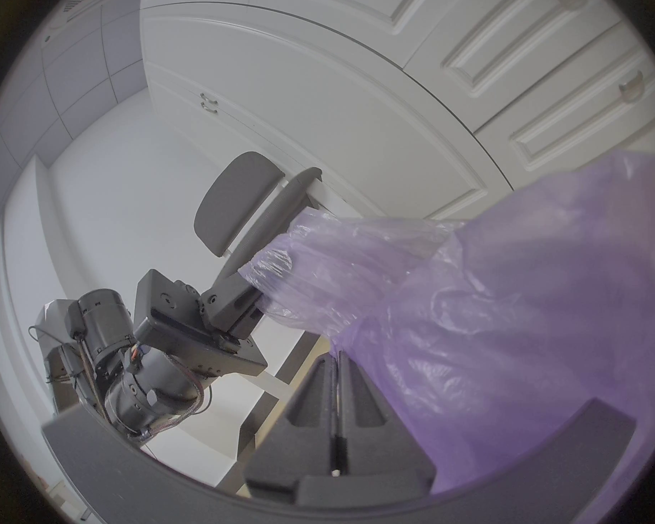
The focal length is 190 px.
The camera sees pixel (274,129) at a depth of 507 millimeters.
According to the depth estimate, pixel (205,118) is 601 millimeters from the camera.
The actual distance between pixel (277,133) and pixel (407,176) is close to 428 millimeters.
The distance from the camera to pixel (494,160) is 263 millimeters.
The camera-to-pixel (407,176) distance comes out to 421 millimeters.
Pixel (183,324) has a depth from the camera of 83 millimeters.
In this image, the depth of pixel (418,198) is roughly 451 millimeters.
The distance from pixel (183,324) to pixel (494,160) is 513 millimeters.
